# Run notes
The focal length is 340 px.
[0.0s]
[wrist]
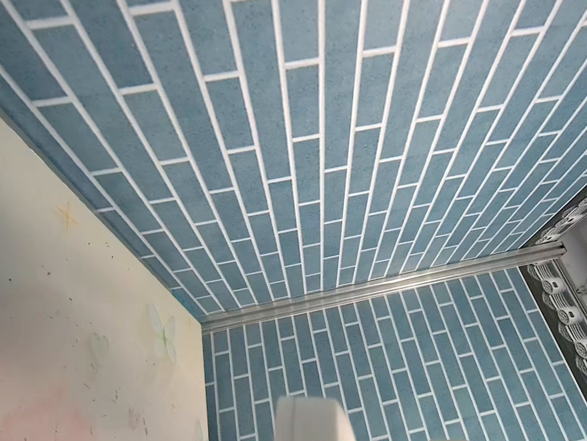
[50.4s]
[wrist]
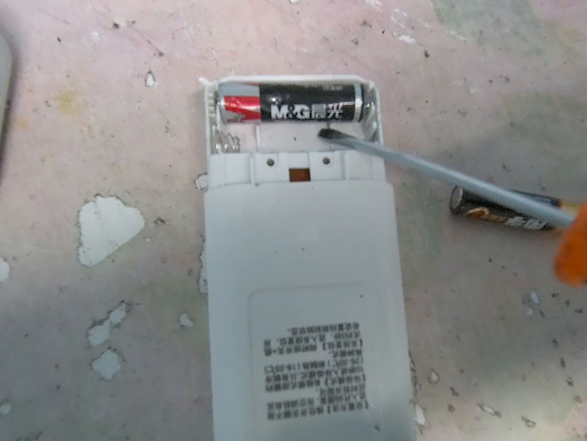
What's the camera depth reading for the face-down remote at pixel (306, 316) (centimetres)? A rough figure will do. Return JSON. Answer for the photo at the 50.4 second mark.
{"estimate_cm": 8}
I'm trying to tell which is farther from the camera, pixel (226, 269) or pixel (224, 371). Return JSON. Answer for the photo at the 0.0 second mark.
{"estimate": "pixel (224, 371)"}
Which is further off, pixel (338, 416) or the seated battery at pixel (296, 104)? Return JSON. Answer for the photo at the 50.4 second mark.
{"estimate": "seated battery at pixel (296, 104)"}
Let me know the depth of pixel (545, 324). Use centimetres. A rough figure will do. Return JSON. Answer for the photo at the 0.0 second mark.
{"estimate_cm": 77}
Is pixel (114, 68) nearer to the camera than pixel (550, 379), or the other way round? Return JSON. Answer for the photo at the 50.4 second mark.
{"estimate": "pixel (550, 379)"}
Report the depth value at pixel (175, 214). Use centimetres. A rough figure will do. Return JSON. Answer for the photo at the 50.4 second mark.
{"estimate_cm": 10}
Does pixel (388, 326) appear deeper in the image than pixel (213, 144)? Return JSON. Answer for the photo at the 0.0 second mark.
{"estimate": true}
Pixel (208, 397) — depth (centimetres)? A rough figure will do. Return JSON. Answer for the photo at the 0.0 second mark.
{"estimate_cm": 77}
